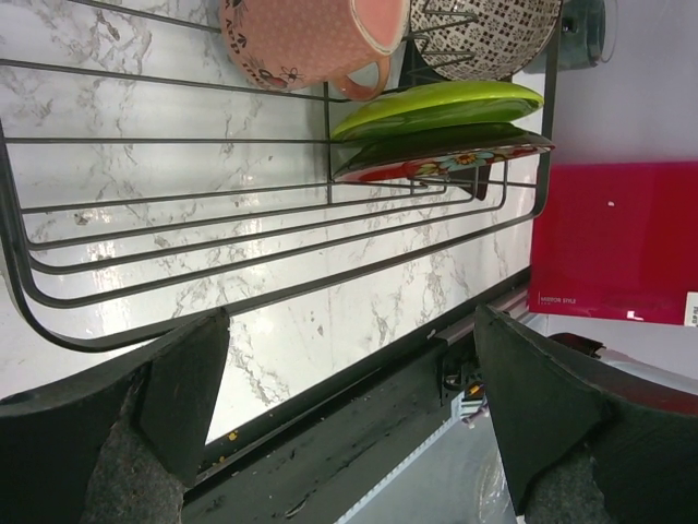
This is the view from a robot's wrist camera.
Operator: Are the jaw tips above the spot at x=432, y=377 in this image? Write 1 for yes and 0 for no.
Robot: 1.
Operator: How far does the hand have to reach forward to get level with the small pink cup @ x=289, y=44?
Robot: The small pink cup @ x=289, y=44 lies ahead of the gripper tips, along the gripper axis, by 13.9 cm.
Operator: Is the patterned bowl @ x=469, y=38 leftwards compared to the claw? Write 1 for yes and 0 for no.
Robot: 0
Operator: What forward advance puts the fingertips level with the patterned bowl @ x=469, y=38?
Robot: The approach-axis offset between the TCP and the patterned bowl @ x=469, y=38 is 28.0 cm.
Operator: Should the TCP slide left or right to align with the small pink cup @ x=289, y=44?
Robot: The small pink cup @ x=289, y=44 lies to the gripper's left.
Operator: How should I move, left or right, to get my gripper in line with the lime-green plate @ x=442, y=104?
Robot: For alignment with the lime-green plate @ x=442, y=104, the direction of travel is right.
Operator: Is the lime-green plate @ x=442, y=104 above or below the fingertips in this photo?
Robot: In the photo, the lime-green plate @ x=442, y=104 is above the fingertips.
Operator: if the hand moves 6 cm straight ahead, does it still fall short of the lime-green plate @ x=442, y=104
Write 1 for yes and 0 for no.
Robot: 1
